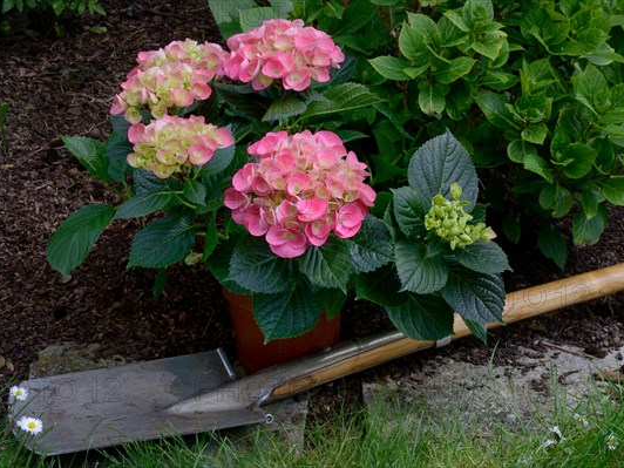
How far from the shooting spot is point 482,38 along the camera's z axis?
260 centimetres

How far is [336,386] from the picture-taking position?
2883mm

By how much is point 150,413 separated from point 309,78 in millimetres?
1050

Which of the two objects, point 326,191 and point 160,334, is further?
point 160,334

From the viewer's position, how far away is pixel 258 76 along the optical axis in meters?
2.27

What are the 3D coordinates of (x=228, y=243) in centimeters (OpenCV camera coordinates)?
(-22, 2, 248)

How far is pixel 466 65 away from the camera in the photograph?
2579 millimetres

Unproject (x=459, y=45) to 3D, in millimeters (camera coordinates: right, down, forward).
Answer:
(403, -517, 2618)

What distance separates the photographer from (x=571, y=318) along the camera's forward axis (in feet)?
10.3

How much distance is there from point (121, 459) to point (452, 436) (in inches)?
35.3

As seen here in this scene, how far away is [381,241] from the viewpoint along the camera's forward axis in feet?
7.55

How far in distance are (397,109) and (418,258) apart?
0.67 metres

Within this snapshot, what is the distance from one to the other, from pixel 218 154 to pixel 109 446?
2.78 ft

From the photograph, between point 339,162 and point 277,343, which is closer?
point 339,162

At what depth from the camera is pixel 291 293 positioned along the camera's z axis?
7.81 feet

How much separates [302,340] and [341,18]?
37.4 inches

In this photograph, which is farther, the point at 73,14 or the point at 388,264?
the point at 73,14

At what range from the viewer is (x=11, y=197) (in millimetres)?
3283

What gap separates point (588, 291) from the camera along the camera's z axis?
2979mm

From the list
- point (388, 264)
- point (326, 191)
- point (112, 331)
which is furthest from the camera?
point (112, 331)

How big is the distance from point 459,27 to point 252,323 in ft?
3.27

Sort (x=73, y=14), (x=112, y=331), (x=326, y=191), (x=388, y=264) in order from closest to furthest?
(x=326, y=191) < (x=388, y=264) < (x=112, y=331) < (x=73, y=14)

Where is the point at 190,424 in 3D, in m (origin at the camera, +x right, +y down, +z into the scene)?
(-0.33, 0.52, 2.61)
